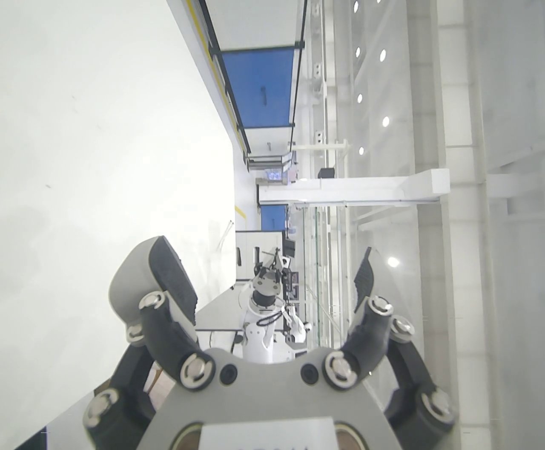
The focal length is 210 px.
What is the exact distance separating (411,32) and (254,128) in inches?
102.64

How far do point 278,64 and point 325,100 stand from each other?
303.1 centimetres

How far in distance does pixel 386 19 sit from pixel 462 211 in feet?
10.963

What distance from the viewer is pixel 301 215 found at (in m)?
4.832

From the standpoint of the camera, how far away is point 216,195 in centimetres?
57.4

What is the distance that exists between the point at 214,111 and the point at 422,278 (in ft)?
11.120

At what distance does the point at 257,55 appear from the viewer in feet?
6.566

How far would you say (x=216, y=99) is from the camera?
2155mm

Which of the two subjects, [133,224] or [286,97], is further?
[286,97]

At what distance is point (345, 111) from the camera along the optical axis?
14.745 ft

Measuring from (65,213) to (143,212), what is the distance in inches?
4.00

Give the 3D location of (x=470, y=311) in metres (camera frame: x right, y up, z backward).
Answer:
(2.317, -0.840, -2.156)

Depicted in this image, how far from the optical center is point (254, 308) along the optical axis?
0.492 m

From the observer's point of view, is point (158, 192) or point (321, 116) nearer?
point (158, 192)

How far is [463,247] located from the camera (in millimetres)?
2186

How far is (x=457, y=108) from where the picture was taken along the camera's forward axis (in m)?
2.150

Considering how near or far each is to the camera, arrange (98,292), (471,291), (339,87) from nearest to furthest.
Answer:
1. (98,292)
2. (471,291)
3. (339,87)

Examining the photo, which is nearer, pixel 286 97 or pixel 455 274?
pixel 455 274

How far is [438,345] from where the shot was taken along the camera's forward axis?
2614 millimetres

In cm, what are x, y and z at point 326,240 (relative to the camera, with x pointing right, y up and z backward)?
(142.4, -5.6, -478.9)

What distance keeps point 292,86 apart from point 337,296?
172.64 inches

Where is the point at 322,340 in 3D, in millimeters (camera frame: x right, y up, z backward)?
(1361, -2646, -4935)

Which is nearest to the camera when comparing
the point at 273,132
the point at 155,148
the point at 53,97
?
the point at 53,97
